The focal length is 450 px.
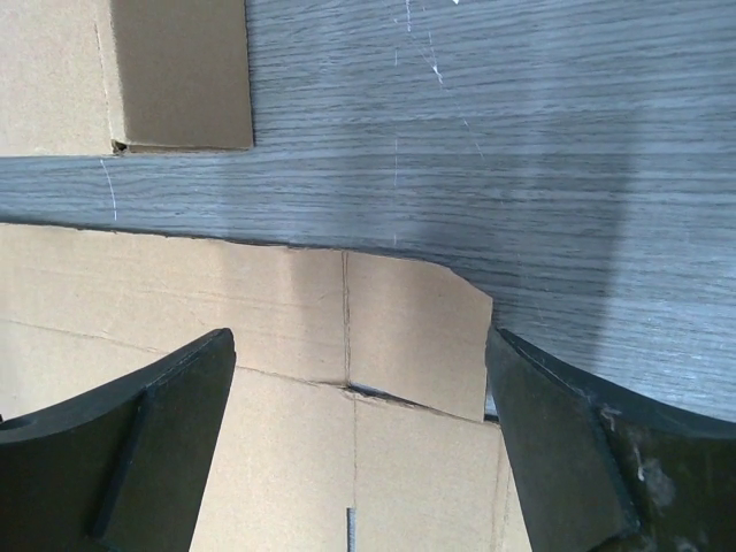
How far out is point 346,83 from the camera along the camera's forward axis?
159 mm

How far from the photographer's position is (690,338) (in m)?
0.14

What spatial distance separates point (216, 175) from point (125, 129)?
0.07 m

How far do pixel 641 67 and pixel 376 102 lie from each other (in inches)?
3.13

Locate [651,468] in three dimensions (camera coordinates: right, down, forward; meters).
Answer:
(0.041, 0.026, 0.063)

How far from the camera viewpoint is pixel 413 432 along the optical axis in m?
0.18

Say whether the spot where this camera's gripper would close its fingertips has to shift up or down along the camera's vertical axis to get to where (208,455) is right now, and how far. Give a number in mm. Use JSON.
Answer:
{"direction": "down", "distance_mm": 31}

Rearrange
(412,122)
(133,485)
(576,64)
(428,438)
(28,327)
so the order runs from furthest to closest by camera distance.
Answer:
1. (28,327)
2. (428,438)
3. (412,122)
4. (576,64)
5. (133,485)

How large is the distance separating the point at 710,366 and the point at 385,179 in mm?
119

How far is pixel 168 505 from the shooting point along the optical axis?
10.1cm

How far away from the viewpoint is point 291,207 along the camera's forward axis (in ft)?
0.59

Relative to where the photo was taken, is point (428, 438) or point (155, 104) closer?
point (155, 104)

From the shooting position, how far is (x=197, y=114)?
0.15 metres

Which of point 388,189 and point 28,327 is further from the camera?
point 28,327

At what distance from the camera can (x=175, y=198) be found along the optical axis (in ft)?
0.67

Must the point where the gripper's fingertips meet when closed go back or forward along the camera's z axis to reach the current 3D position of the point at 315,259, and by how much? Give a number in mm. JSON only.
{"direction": "forward", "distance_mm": 32}

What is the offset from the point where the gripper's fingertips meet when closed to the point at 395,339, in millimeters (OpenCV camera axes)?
(15, 5, 27)

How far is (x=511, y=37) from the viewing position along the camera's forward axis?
0.14 m

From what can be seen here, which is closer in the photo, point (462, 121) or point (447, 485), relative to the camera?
point (462, 121)

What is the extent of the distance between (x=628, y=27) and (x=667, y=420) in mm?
110

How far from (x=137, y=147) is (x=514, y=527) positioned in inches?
7.48

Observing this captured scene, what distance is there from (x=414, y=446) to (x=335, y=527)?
6.6cm

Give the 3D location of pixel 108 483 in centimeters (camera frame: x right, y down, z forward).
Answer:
(-4.4, 3.5, 7.8)

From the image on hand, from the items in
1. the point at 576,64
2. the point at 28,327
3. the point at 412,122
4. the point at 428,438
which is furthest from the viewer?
the point at 28,327

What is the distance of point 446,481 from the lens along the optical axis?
18.2 centimetres

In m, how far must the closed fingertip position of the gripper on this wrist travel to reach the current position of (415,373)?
0.04

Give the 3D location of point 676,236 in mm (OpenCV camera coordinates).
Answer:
(93, -13, 131)
